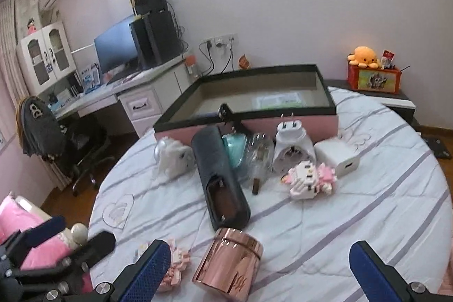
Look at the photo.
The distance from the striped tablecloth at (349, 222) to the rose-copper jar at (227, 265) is 5.0 inches.
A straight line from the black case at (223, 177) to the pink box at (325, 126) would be 6.1 inches long.
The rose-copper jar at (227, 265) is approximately 1.7 inches in width.
